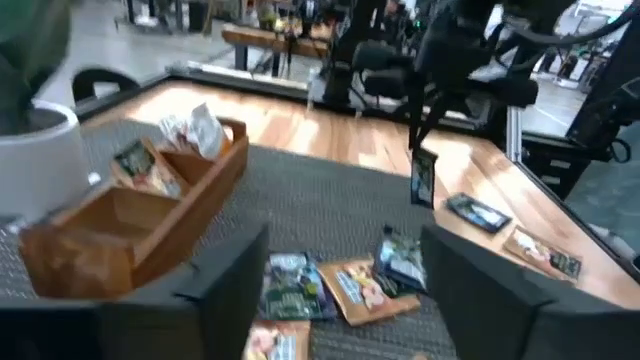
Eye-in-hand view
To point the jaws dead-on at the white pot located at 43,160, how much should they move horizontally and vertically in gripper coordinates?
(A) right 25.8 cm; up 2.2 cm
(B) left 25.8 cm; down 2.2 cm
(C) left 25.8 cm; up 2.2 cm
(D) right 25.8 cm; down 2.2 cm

B

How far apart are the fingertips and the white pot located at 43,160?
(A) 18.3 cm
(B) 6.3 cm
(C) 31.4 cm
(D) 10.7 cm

C

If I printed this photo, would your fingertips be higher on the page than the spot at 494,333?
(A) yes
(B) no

A

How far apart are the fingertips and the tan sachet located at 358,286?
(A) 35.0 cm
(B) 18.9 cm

B

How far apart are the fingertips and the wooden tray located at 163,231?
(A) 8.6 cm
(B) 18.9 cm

B

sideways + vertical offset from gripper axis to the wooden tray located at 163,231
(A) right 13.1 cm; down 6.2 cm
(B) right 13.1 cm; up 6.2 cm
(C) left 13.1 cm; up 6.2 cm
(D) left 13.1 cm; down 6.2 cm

D

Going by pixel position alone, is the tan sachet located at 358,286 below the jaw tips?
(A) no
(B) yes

B

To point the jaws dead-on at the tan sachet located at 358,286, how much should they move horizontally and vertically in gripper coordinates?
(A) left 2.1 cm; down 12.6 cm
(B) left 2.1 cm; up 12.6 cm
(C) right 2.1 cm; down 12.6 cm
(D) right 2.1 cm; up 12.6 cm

C

